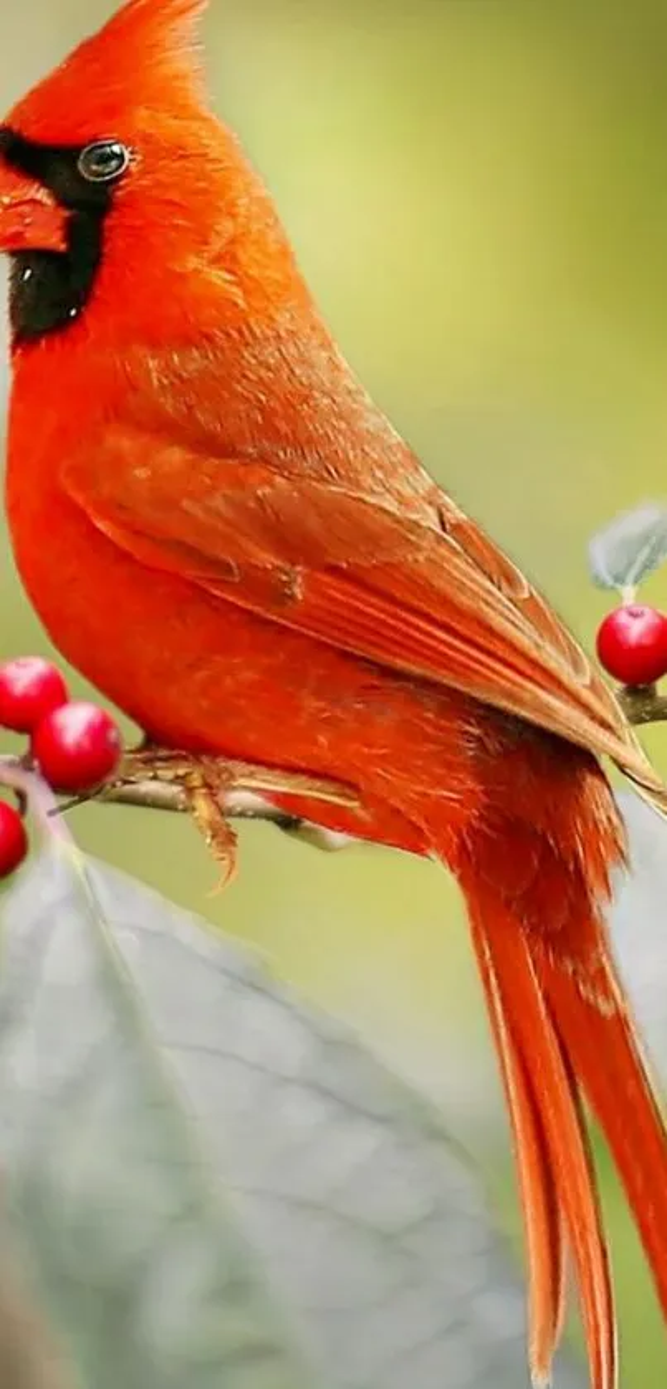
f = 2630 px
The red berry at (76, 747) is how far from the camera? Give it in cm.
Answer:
The depth of the red berry at (76, 747) is 31.6 cm.
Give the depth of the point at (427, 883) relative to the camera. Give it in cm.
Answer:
The distance between the lens and the point at (427, 883) is 33.0 cm.
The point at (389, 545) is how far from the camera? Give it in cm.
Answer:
The camera sees the point at (389, 545) at a depth of 32.8 cm.
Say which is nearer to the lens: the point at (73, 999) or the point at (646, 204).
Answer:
From the camera's viewpoint, the closer of the point at (73, 999) and the point at (646, 204) is the point at (73, 999).
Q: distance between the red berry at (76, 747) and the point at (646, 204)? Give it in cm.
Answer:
The distance separating the red berry at (76, 747) and the point at (646, 204) is roughly 11.6 cm.
